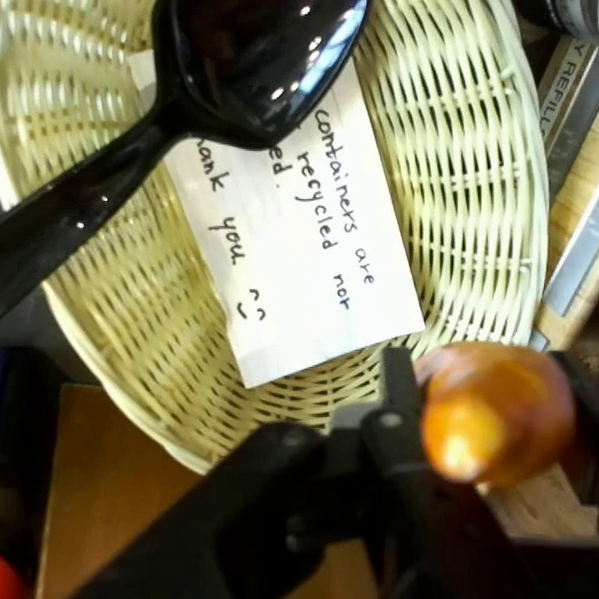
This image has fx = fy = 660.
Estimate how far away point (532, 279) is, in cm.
25.1
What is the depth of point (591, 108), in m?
0.250
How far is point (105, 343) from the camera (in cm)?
23.3
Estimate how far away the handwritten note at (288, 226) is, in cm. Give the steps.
Actual size ≈ 8.0 cm
Endpoints: (202, 256), (389, 193)
Size in pixels = √((389 - 202)² + (256 - 193)²) = 197 px
Depth = focal length × actual size / size in pixels = 660 × 8.0 / 197 = 26.8 cm
